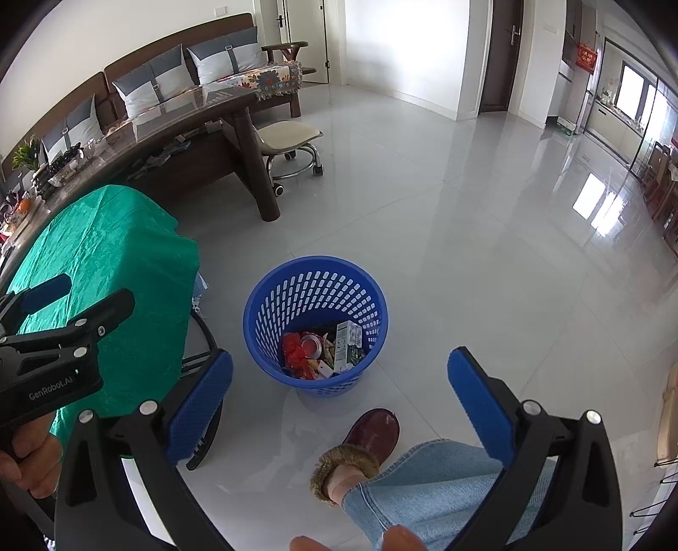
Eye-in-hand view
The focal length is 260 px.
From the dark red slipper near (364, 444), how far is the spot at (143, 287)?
roughly 49.8 centimetres
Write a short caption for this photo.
Gripper above a trash basket in a bright living room
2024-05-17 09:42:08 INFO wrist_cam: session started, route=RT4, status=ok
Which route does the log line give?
RT4
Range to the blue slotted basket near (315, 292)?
roughly 58.0 centimetres
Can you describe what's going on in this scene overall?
A gripper is held open over a shiny tiled floor in a bright home, with a blue slotted basket of trash in front of it. A person in jeans and a dark red, fur-trimmed shoe is close by, next to a green plastic bag. Farther back are a long wooden table, a sofa with pillows, a wheeled stool and a kitchen area.
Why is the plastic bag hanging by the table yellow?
It's green, not yellow.
